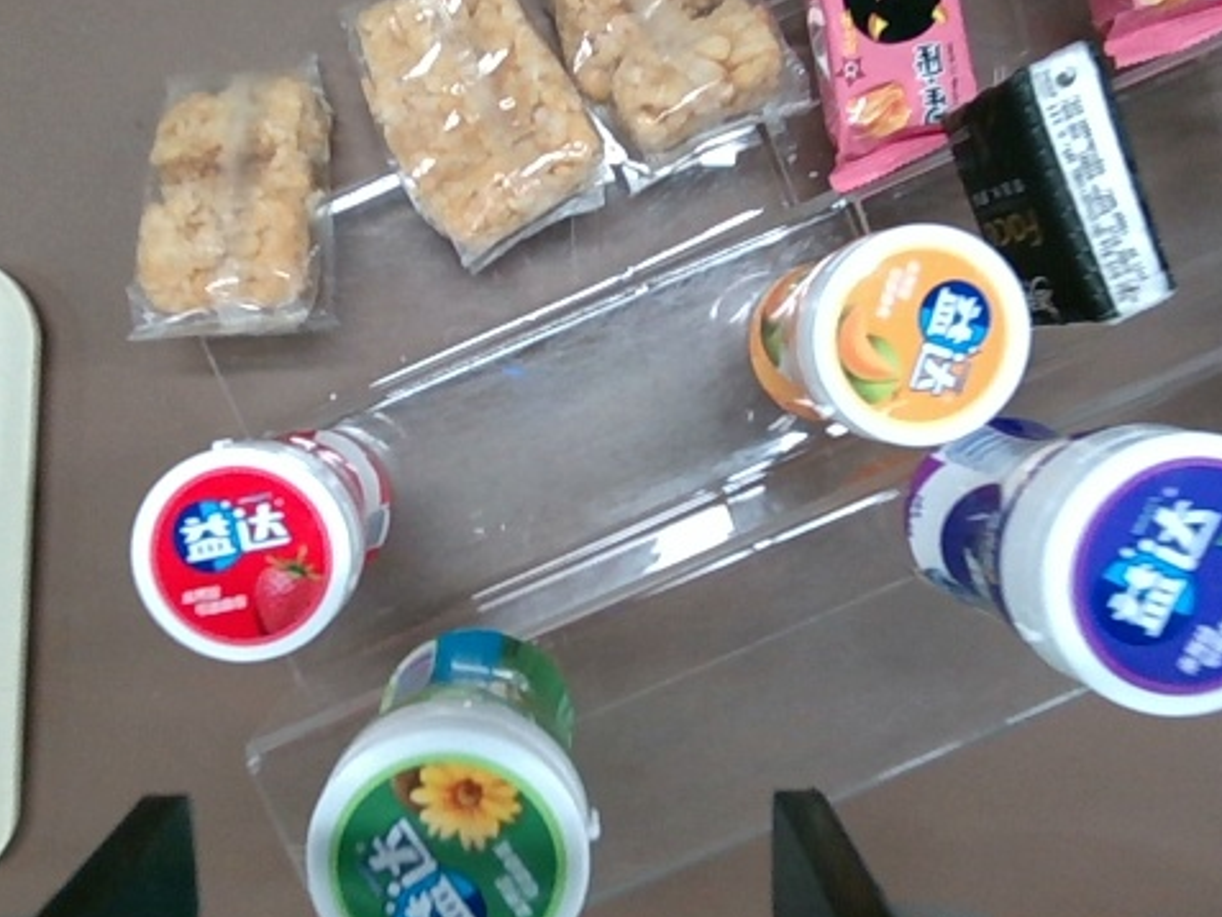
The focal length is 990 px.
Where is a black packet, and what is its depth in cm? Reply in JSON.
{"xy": [1041, 147], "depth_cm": 26.6}
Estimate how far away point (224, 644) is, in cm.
24.7
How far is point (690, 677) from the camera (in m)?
0.421
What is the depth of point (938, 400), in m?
0.244
